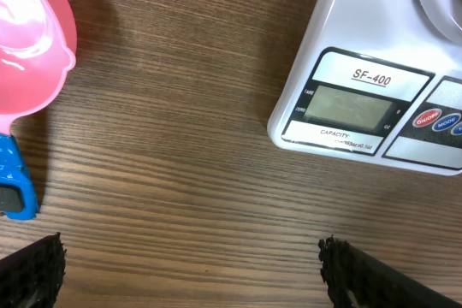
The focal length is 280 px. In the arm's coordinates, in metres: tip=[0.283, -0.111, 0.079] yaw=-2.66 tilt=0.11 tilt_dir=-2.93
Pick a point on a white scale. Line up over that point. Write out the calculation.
White scale: at (374, 108)
Spot straight below the gripper: (182, 140)
Offset right in the picture: about 0.109 m
Offset up in the picture: about 0.027 m
Picture right, in the arm's axes = (cos(yaw), sin(yaw)) = (cos(-2.66), sin(-2.66)) = (-0.886, -0.463)
Picture up, in the arm's axes = (-sin(yaw), cos(yaw)) = (0.463, -0.886)
Move = offset right * picture right + offset up * picture up = 0.109 * (-0.886, -0.463) + 0.027 * (0.463, -0.886) = (-0.084, -0.074) m
Target = tip + move = (0.283, -0.111) + (-0.084, -0.074) = (0.199, -0.185) m
Length of the move = sqrt((-0.084)^2 + (-0.074)^2) = 0.112 m
Lined up already (within 0.02 m)? 0.112 >= 0.02, so no
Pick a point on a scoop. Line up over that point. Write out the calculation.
Scoop: at (2, 44)
Spot straight below the gripper: (182, 140)
Offset right in the picture: about -0.088 m
Offset up in the picture: about 0.058 m
Picture right, in the arm's axes = (cos(yaw), sin(yaw)) = (cos(-2.66), sin(-2.66)) = (-0.886, -0.463)
Picture up, in the arm's axes = (-sin(yaw), cos(yaw)) = (0.463, -0.886)
Move = offset right * picture right + offset up * picture up = -0.088 * (-0.886, -0.463) + 0.058 * (0.463, -0.886) = (0.105, -0.011) m
Target = tip + move = (0.283, -0.111) + (0.105, -0.011) = (0.388, -0.122) m
Length of the move = sqrt(0.105^2 + (-0.011)^2) = 0.106 m
Lined up already (within 0.02 m)? 0.106 >= 0.02, so no
